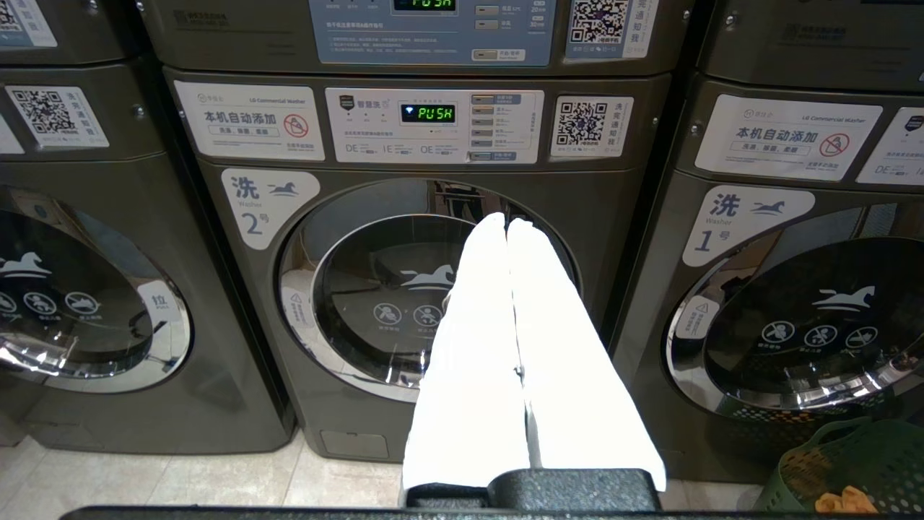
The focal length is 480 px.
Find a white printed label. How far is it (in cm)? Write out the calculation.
Pixel: (794, 139)
Edge pixels: (705, 132), (862, 144)
Size in the image = √((862 − 705)² + (144 − 132)²) = 157 px
Actual size ≈ 19.4 cm
Depth = focal length × actual size ÷ size in the image = 480 × 19.4 ÷ 157 = 59.3 cm
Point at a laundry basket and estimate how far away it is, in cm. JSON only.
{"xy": [870, 461], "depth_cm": 107.1}
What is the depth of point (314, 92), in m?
0.61
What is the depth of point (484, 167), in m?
0.67
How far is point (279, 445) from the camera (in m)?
1.24
